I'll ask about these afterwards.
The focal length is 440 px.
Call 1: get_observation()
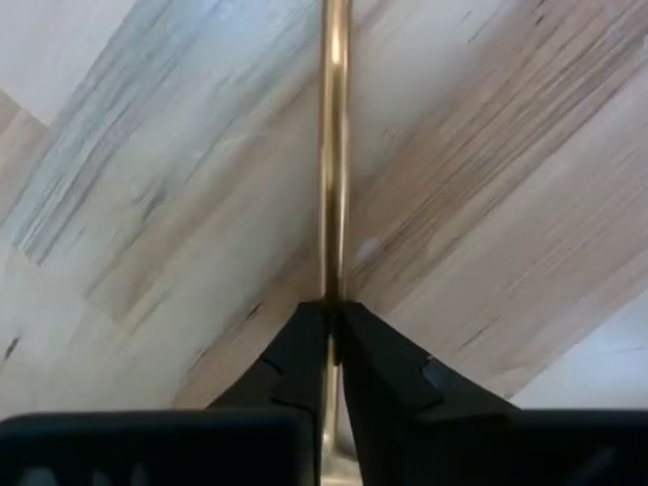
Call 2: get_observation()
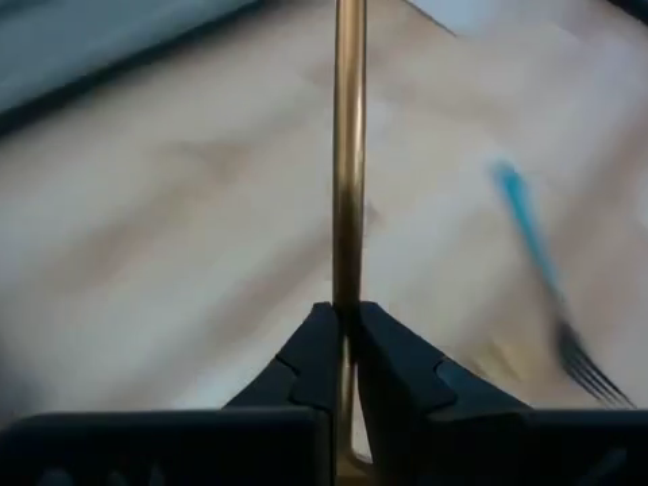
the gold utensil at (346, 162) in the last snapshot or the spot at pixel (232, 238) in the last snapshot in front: the gold utensil at (346, 162) in the last snapshot
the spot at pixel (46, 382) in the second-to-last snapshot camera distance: 106 millimetres
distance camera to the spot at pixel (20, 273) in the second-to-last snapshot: 96 millimetres
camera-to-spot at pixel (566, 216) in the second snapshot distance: 378 millimetres
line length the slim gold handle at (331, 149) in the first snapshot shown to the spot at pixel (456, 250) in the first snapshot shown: 38 millimetres
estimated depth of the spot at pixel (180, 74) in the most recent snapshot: 367 millimetres
